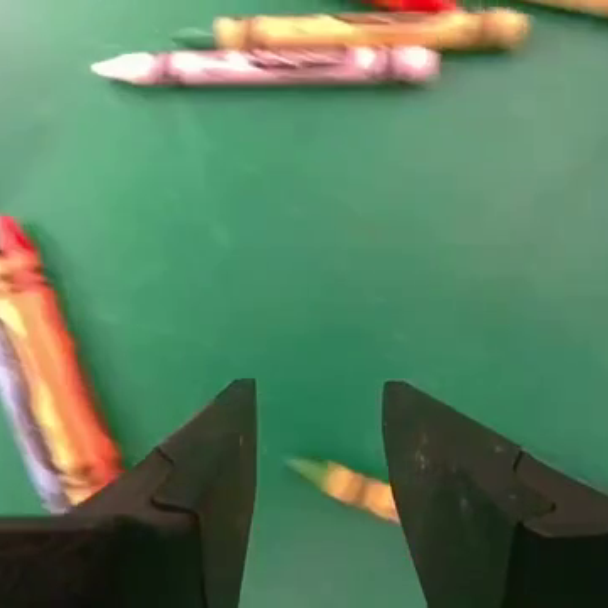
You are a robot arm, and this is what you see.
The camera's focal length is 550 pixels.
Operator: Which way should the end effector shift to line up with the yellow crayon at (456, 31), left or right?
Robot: Right
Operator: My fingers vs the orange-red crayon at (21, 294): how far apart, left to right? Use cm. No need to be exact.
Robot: Left: 8 centimetres
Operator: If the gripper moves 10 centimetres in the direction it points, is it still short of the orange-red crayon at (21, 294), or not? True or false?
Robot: False
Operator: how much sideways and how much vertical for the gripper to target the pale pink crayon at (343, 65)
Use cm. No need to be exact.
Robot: Right: 1 centimetre / up: 7 centimetres
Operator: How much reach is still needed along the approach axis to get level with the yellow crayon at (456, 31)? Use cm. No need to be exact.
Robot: 6 centimetres
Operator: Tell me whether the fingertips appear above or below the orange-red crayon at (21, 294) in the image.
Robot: Below
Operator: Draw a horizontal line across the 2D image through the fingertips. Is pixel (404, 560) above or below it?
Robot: Below
